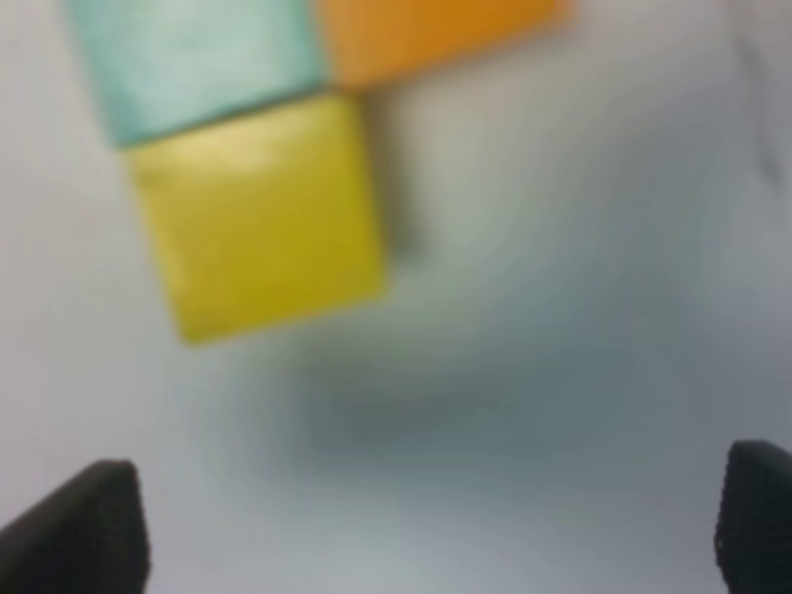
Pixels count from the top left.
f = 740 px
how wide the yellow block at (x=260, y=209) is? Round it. 0.04 m.
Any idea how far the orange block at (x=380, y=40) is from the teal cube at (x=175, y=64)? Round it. 0.03 m.
